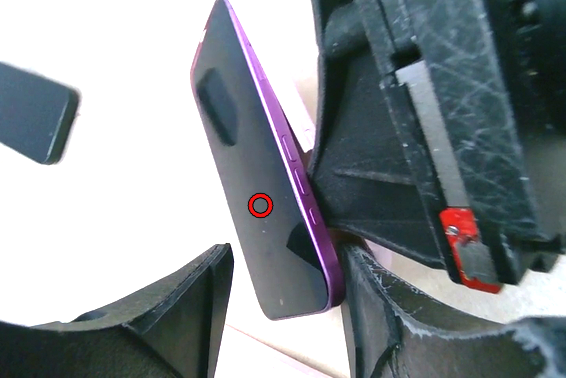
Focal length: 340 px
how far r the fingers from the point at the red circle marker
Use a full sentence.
The gap between the jaw tips and the point at the red circle marker is about 2.4 cm.
